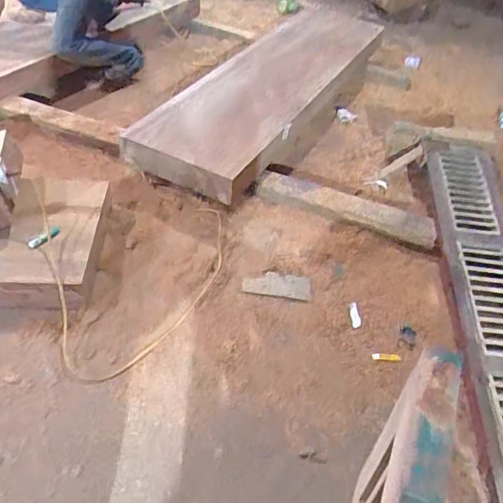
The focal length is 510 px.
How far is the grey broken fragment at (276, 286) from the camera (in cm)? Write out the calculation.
Endpoints: (242, 280), (311, 290)
True span ≈ 24.7 cm
Span in the image = √((311 − 242)² + (290 − 280)²) = 70 px
Depth = focal length × true span / span in the image = 510 × 24.7 / 70 = 180.0 cm
